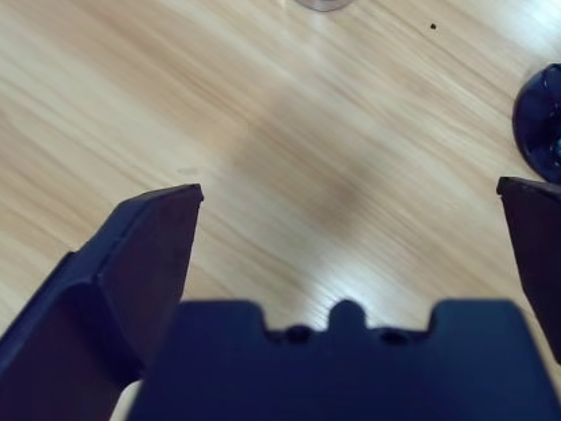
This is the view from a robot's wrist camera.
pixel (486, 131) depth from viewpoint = 31 centimetres.
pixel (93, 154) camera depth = 32 centimetres.
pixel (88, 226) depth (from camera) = 32 centimetres.
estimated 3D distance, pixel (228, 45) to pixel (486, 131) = 22 centimetres.
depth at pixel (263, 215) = 31 centimetres.
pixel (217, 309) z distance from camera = 6 centimetres.
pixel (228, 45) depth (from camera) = 33 centimetres.
